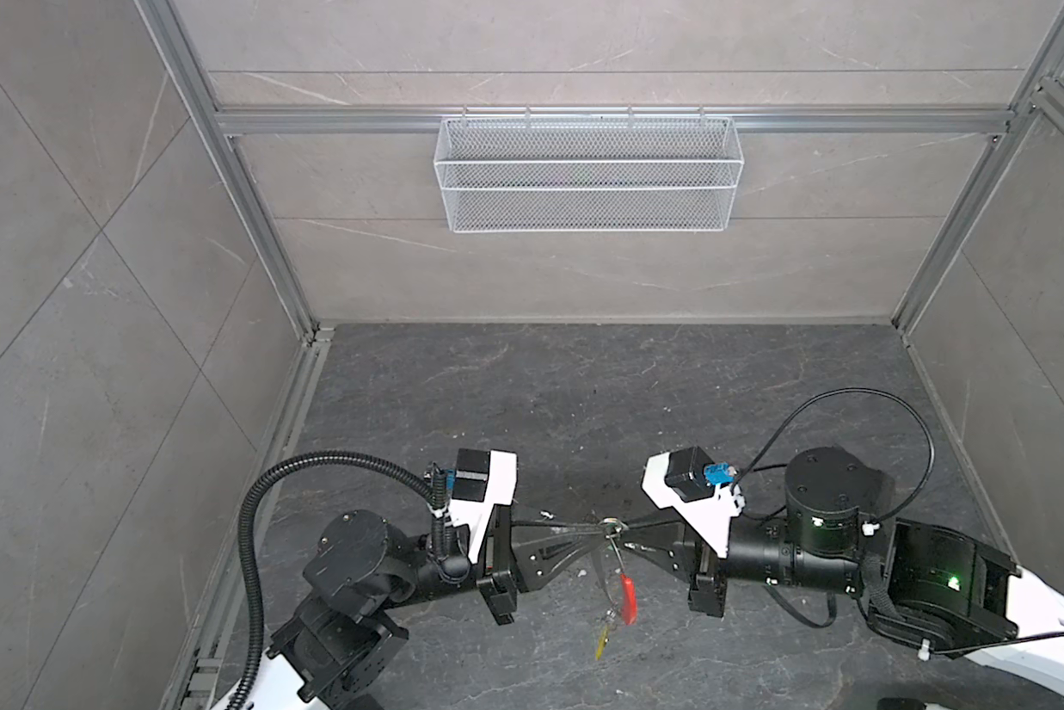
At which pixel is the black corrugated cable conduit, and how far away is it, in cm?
(322, 458), 42.8 cm
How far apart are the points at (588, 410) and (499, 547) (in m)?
0.603
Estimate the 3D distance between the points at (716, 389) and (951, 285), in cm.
48.0
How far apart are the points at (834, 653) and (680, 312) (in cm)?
66.4
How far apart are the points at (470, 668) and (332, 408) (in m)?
0.519
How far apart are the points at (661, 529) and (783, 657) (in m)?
0.452
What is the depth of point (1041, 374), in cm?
93.2
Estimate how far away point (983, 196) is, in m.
1.017
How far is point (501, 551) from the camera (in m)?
0.506
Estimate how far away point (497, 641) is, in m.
0.854
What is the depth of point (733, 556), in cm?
49.6
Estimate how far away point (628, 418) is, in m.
1.088
